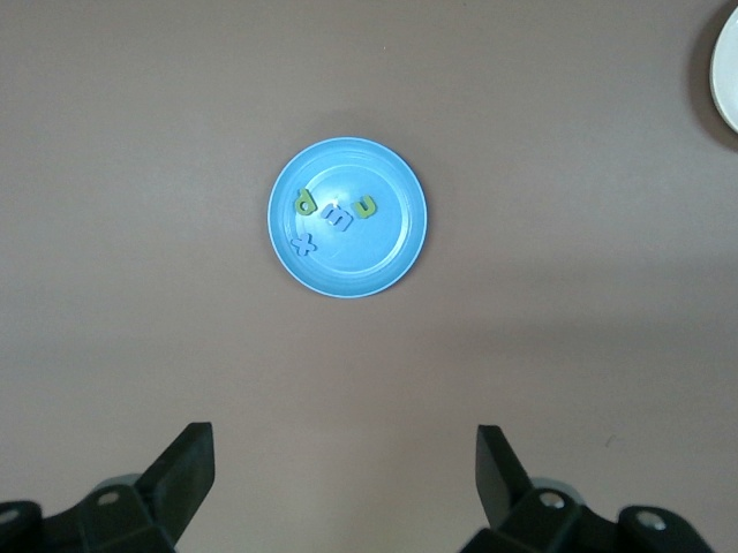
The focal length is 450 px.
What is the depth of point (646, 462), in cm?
61.3
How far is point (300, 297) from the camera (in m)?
0.599
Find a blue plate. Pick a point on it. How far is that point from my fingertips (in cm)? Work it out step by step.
Where the fingertips would meet: at (344, 450), depth ≈ 16.4 cm
Blue plate: at (347, 202), depth ≈ 57.6 cm
Forward = object depth - fingertip depth = 57.6 - 16.4 = 41.2 cm
Right of the fingertips ≈ -2.2 cm
Down from the fingertips ≈ -16.4 cm
Straight-line distance = √(forward² + right² + down²) = √(41.2² + (-2.2)² + (-16.4)²) = 44.4 cm
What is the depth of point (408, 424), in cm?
61.6
